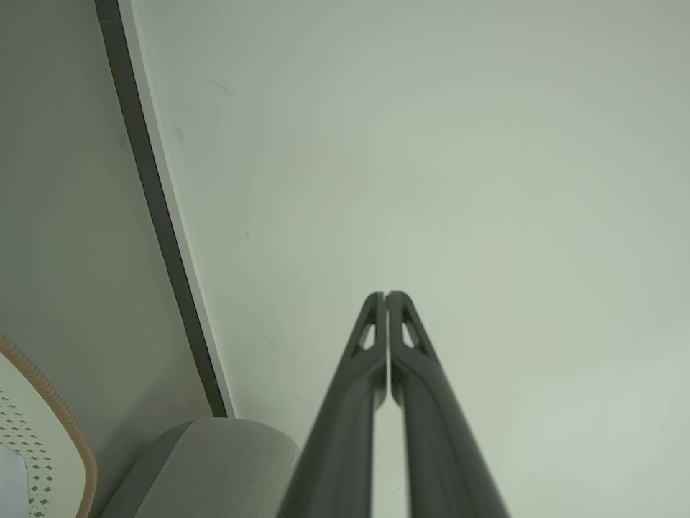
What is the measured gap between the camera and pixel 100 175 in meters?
0.648

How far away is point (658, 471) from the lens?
939 mm

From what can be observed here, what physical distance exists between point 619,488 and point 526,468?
0.340 meters

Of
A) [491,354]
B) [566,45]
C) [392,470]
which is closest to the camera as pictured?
[566,45]

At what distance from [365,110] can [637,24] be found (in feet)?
1.562

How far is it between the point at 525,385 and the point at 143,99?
1.062 metres

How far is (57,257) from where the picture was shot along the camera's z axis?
566mm

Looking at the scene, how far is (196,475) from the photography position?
0.631 meters

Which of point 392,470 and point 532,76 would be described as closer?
point 532,76

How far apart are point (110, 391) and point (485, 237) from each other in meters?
0.785

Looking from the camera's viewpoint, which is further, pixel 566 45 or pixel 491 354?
pixel 491 354

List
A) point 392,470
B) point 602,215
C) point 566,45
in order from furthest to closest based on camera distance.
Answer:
1. point 392,470
2. point 602,215
3. point 566,45

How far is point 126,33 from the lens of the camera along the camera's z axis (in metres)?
0.632

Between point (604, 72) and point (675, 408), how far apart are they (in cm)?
91.1

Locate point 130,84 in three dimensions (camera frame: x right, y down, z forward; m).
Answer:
(-0.388, -0.316, 0.671)

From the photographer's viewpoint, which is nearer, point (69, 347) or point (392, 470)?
point (69, 347)

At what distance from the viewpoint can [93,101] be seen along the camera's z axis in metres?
0.627

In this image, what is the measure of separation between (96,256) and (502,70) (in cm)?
77.6

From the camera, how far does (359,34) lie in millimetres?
598

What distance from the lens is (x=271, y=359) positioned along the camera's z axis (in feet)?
3.005

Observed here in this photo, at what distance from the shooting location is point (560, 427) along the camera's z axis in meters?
0.907

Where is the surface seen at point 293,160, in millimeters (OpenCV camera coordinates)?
(-97, -191, 699)

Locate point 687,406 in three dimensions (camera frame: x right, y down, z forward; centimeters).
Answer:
(94.5, 40.8, 82.9)
